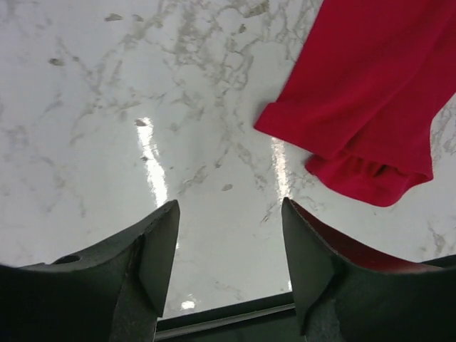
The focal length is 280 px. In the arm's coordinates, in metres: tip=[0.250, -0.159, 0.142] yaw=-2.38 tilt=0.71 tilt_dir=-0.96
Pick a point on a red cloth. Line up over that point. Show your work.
Red cloth: at (372, 78)
Going straight down, the gripper lands at: (214, 167)
Gap right in the picture: about 0.143 m
Gap up in the picture: about 0.082 m
Picture right, in the arm's axes = (cos(yaw), sin(yaw)) = (cos(-2.38), sin(-2.38)) = (-0.724, -0.690)
Picture up, in the arm's axes = (-sin(yaw), cos(yaw)) = (0.690, -0.724)
Move = gap right * picture right + gap up * picture up = 0.143 * (-0.724, -0.690) + 0.082 * (0.690, -0.724) = (-0.047, -0.158) m
Goal = tip + move = (0.250, -0.159) + (-0.047, -0.158) = (0.203, -0.317) m
Length of the move = sqrt((-0.047)^2 + (-0.158)^2) = 0.165 m
Lined up already (within 0.02 m)? 0.165 >= 0.02, so no
